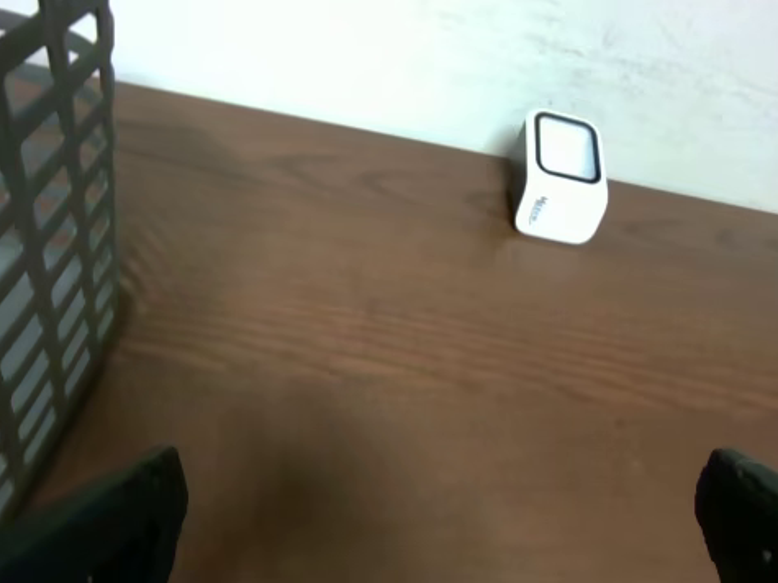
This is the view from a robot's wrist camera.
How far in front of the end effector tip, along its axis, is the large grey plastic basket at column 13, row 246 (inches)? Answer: Around 4 in
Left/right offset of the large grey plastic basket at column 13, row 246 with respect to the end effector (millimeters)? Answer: Left by 152 mm
